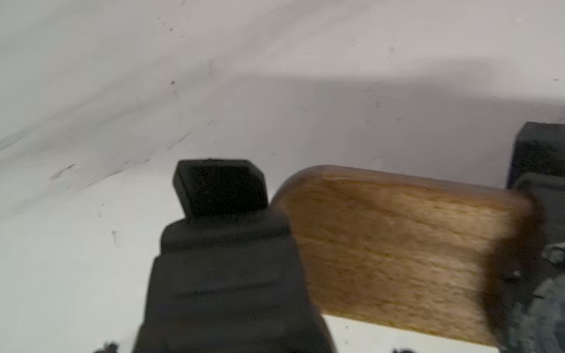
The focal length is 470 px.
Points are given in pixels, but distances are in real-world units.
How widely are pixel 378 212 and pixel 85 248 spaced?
0.18 meters

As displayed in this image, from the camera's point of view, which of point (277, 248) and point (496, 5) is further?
point (496, 5)

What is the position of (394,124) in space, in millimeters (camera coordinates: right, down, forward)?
(59, -27, 253)

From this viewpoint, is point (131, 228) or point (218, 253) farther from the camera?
point (131, 228)

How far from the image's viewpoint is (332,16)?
0.26m

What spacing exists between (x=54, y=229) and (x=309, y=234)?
172 millimetres

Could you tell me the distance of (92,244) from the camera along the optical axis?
265 millimetres

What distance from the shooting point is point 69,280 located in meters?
0.27

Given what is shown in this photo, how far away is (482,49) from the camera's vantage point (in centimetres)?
25.0

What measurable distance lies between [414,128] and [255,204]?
166mm

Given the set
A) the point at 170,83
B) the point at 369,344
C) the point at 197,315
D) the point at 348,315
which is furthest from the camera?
the point at 170,83

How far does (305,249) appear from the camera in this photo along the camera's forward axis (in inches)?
6.69

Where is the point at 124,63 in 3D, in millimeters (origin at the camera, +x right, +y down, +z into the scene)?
(-96, -64, 271)

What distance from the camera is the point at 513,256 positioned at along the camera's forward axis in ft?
0.53

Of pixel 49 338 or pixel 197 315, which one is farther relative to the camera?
pixel 49 338

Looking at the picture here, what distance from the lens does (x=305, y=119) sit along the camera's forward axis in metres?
0.26

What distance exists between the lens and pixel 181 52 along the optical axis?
0.27 m

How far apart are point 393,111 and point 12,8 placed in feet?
0.80

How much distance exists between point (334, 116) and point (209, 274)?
0.18 meters

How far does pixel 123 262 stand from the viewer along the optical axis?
263 mm

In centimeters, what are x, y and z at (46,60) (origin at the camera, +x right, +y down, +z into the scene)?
(-14.6, -6.7, 27.7)

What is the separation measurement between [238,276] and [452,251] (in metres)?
0.10

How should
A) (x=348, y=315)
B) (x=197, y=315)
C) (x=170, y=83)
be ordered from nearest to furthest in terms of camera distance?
(x=197, y=315) → (x=348, y=315) → (x=170, y=83)
